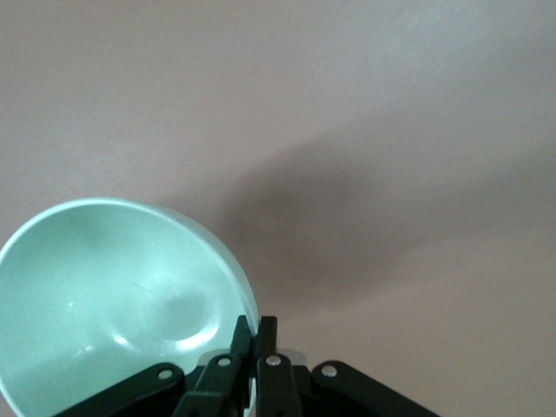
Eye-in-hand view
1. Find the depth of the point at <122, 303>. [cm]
Looks like 18.6 cm.
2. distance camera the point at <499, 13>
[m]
0.218 m, roughly.
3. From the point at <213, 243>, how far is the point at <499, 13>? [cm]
Looks like 23.6 cm.
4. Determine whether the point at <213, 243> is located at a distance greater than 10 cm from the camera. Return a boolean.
True
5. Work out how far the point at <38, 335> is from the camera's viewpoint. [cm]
I'd estimate 15.9 cm.
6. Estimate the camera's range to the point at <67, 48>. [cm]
Depth: 25.5 cm.
